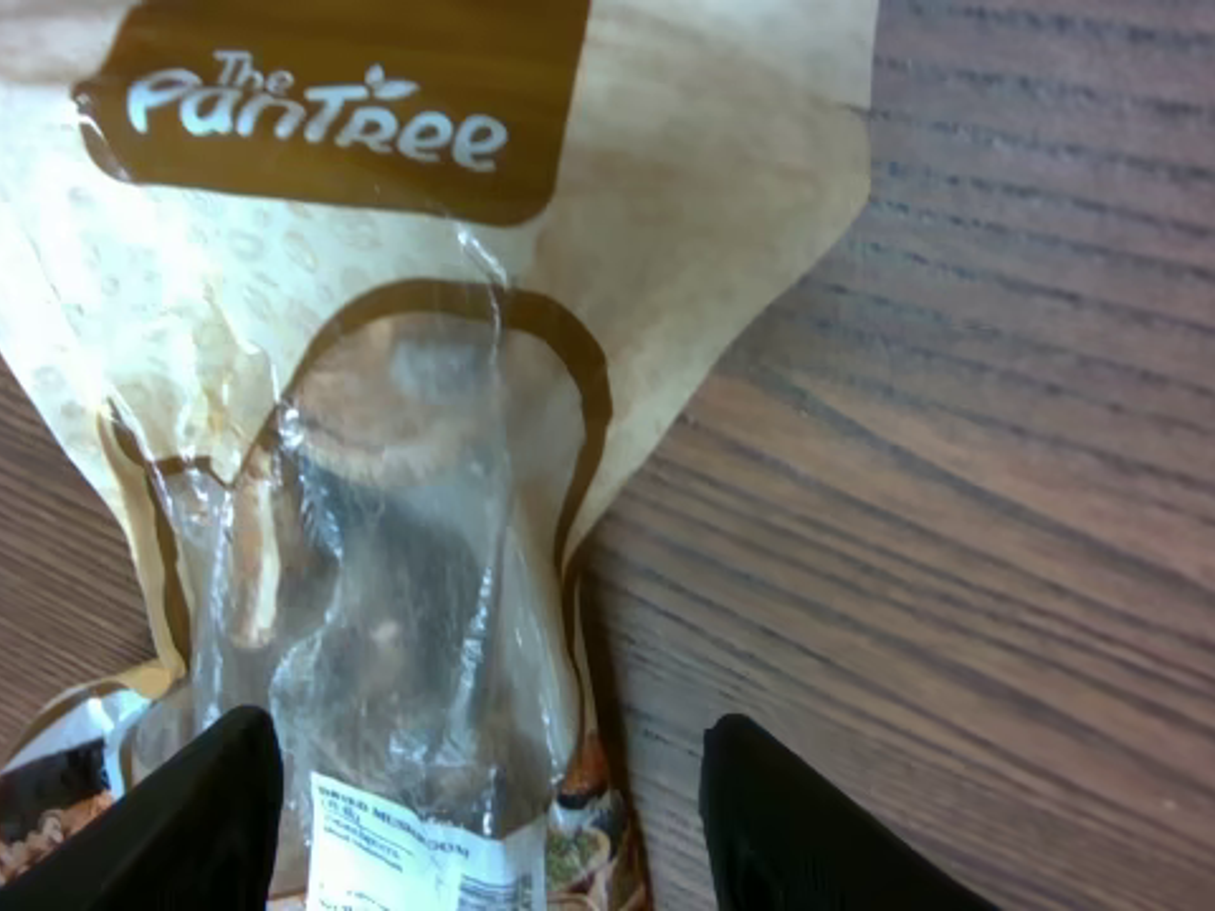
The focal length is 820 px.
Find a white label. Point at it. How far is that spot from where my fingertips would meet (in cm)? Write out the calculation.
Where the fingertips would meet: at (497, 753), depth ~ 9.5 cm
White label: at (396, 861), depth ~ 14.9 cm
Ahead = object depth - fingertip depth = 14.9 - 9.5 = 5.4 cm
Right of the fingertips ~ -1.9 cm
Down from the fingertips ~ 4.0 cm
Straight-line distance = sqrt(ahead**2 + right**2 + down**2) = sqrt(5.4**2 + (-1.9)**2 + 4.0**2) = 7.0 cm
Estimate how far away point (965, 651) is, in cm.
14.7
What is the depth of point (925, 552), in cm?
14.5
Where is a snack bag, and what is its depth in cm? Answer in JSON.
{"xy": [373, 241], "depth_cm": 11.8}
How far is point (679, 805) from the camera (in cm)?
16.8
